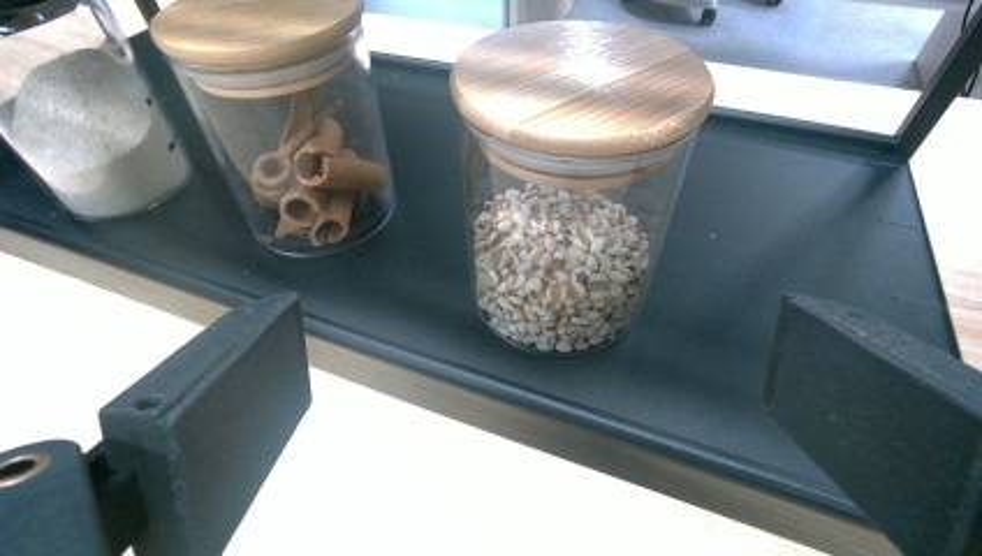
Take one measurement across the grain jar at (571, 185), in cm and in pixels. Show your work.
True size ≈ 5.7 cm
Edge pixels: (470, 197), (684, 172)
Apparent size = √((684 - 470)² + (197 - 172)²) = 215 px
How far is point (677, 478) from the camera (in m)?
0.143
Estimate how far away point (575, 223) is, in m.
0.130
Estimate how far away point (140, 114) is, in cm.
20.0
